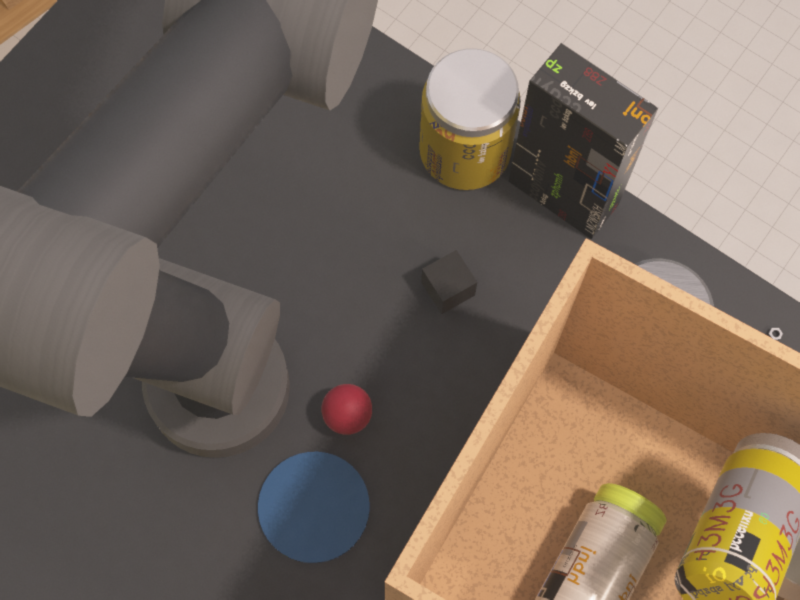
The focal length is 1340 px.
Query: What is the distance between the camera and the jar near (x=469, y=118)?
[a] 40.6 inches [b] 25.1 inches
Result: a
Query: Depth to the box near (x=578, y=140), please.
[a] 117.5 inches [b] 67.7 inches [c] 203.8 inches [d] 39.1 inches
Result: d
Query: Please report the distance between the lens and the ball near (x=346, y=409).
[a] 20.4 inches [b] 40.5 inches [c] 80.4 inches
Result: b
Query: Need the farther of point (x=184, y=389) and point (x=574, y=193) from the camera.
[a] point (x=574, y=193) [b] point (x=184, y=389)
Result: a
